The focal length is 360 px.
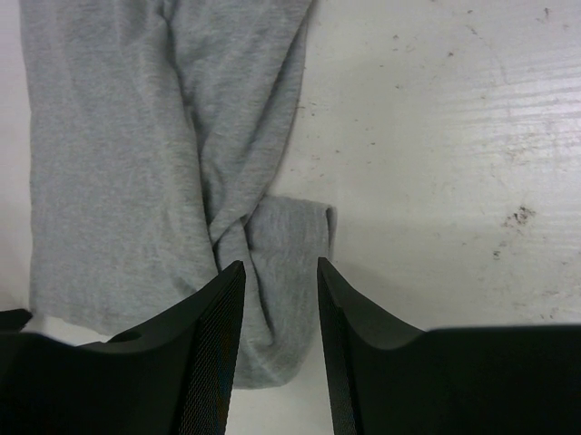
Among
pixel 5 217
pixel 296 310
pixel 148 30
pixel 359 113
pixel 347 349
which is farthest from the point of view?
pixel 5 217

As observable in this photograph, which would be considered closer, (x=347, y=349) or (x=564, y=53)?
(x=347, y=349)

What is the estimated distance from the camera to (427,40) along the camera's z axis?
0.520ft

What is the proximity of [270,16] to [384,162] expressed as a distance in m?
0.098

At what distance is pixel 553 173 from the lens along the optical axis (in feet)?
0.454

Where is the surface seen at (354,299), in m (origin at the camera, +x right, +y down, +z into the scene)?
(0.017, 0.022, 0.099)

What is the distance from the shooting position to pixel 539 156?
14.0 centimetres

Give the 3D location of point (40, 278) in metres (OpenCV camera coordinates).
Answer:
(-0.243, 0.056, 0.341)

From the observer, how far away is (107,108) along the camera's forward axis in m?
0.276

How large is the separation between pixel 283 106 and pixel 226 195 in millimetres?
59

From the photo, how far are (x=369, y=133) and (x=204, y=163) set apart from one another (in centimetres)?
9.6

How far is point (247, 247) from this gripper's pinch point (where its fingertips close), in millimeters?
60

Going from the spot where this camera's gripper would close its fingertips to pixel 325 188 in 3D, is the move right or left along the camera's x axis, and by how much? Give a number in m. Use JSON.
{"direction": "right", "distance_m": 0.022}

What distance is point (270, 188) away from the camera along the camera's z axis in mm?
205

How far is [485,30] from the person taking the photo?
147mm

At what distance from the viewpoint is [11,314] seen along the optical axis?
1.052 ft

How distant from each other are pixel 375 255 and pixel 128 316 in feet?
0.669

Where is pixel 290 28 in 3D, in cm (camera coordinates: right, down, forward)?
(-0.1, -9.6, 17.7)

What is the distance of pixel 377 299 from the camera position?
0.177 m

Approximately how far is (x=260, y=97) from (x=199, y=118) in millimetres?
50

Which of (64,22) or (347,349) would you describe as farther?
(64,22)

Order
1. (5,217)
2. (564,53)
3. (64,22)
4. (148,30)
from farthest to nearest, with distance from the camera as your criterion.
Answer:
(5,217)
(64,22)
(148,30)
(564,53)

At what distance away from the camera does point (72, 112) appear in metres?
0.301

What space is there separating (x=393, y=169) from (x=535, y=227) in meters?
0.063

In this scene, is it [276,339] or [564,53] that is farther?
[276,339]

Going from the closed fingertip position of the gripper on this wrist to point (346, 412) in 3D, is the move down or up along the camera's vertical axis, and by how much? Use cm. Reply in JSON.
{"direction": "down", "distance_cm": 2.0}

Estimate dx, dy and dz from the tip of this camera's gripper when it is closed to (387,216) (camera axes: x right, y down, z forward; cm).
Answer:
(5.1, -2.1, 2.3)
